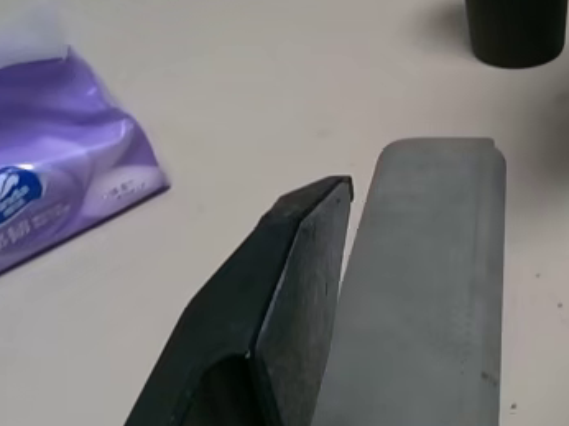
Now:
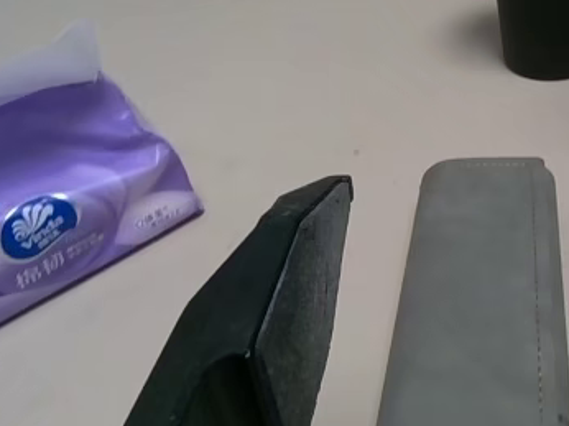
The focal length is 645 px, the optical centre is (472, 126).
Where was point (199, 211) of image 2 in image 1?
[165, 186]
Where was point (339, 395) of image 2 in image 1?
hidden
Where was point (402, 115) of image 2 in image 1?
[368, 100]
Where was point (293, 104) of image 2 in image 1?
[264, 87]
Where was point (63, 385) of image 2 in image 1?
[23, 347]
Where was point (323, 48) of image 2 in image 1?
[297, 34]
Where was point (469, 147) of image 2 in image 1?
[430, 130]
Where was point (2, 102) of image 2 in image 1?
out of view
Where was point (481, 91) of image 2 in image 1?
[446, 77]
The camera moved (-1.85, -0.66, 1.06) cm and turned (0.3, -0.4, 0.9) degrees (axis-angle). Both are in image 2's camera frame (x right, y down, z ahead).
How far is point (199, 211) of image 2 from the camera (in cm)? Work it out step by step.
Match in image 1: (165, 186)
Lens distortion: small
Without the rotation = (165, 186) rotated by (-0.3, 0.4, -0.9) degrees = (171, 194)
Disparity in x = 171 - 199 = -28 px
Pixels from centre = 171 - 472 = -301 px
Depth = (focal length * move right - pixels from centre * move ahead) / disparity = (645 * (-1.85) - (-301) * 1.06) / (-28) = (-1193.25 - (-319.06)) / (-28) = -874.19 / (-28) = 31.2 cm
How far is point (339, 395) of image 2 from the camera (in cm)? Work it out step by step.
Match in image 1: hidden, so can't triangulate
Depth by eye: about 21.7 cm
